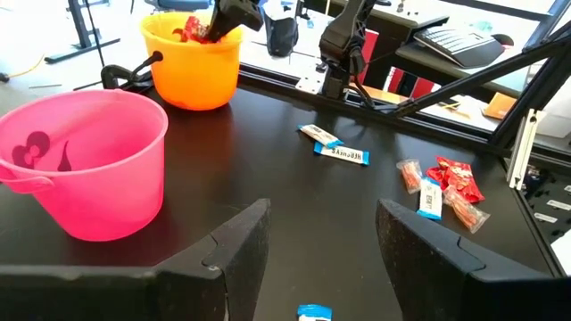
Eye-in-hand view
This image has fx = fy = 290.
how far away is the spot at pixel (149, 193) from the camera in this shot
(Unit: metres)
~0.309 m
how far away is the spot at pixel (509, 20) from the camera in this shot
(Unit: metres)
~2.807 m
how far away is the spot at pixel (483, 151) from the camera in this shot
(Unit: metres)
~0.591 m
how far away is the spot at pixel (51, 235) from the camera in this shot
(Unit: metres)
~0.309 m
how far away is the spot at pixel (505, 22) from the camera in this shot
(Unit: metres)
~2.828 m
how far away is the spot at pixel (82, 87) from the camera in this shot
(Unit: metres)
~2.079 m
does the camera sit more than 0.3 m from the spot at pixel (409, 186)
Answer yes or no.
yes
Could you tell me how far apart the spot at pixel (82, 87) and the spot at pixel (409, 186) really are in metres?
~2.410 m
